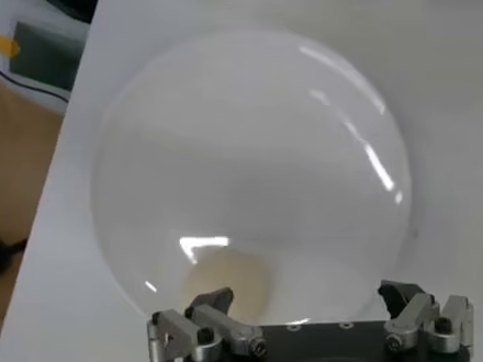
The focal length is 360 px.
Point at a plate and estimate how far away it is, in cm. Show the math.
Location: (253, 157)
Endpoints: (94, 164), (409, 188)
Span in the image = sqrt((409 - 94)**2 + (188 - 164)**2) = 316 px
True span ~ 31.4 cm
Distance from the camera = focal length * true span / span in the image = 360 * 31.4 / 316 = 35.8 cm
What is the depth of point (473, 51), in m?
0.39
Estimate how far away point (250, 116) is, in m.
0.37
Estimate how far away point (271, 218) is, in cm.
37.4
